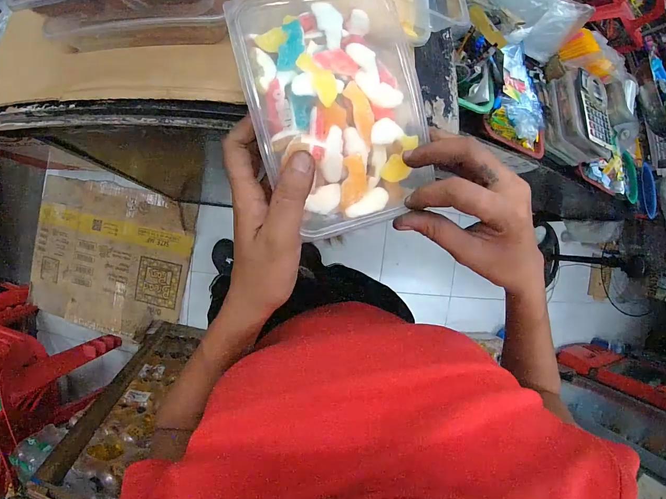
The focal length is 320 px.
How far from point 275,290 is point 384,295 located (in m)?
0.348

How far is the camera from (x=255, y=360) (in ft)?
0.706

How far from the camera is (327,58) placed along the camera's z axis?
0.596 feet

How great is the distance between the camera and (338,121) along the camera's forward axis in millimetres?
209

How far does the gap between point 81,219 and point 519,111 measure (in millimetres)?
1563

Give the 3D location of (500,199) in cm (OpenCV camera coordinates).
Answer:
(10.3, -3.0, 17.6)

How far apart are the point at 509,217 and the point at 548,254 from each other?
1890 millimetres

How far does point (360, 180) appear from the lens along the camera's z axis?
216mm

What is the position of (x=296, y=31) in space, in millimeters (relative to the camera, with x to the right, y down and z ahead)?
(-18, -146, 180)

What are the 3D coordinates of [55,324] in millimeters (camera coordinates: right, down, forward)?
(-1235, 349, 1024)

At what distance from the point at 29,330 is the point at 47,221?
547 mm

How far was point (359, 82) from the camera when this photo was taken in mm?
202

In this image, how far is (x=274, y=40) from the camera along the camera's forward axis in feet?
0.598

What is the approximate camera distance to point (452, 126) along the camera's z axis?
28.7cm

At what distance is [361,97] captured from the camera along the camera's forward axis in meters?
0.205

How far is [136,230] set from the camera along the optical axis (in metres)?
1.120
